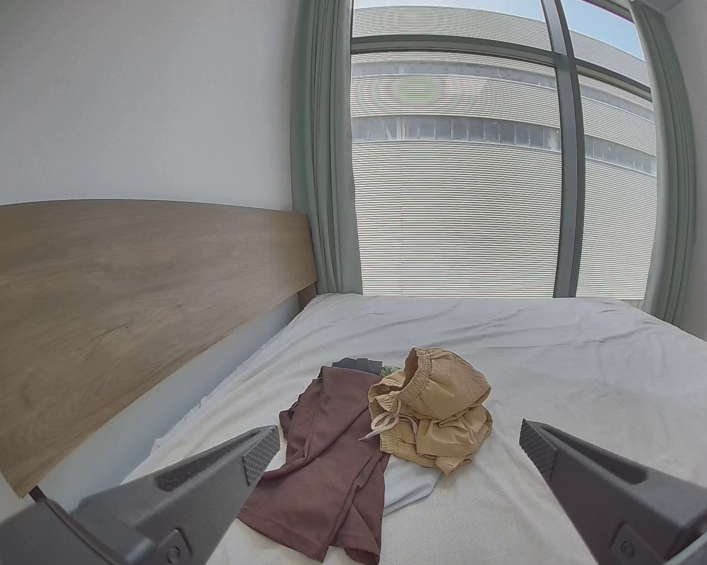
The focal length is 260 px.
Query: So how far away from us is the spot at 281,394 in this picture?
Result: 59.8 cm
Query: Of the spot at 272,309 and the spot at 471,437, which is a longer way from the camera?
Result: the spot at 272,309
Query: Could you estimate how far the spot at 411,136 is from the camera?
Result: 143.0 cm
